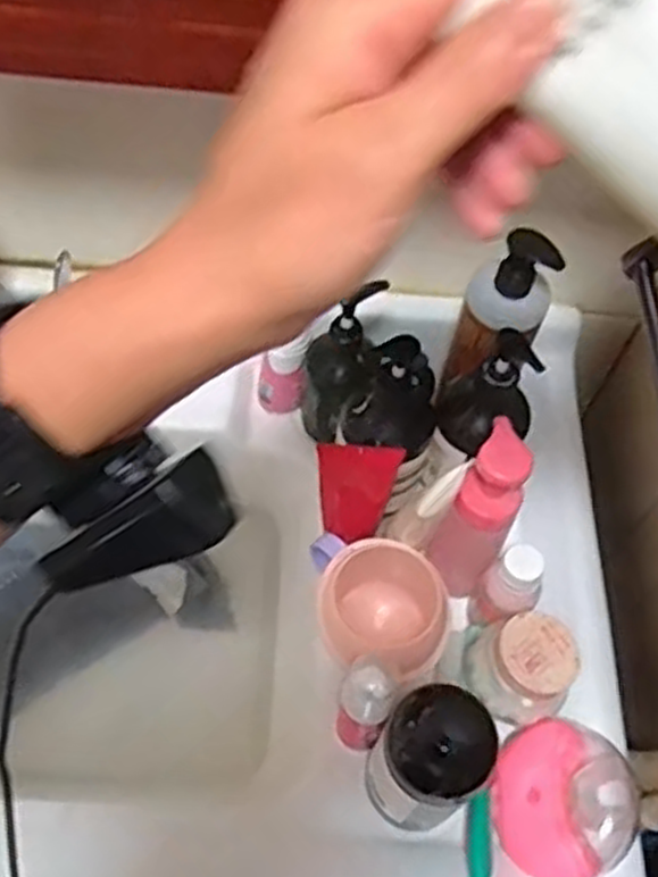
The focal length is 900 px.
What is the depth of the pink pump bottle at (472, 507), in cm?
65.9
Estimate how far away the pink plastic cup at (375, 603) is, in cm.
67.1
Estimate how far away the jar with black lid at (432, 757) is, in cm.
57.9
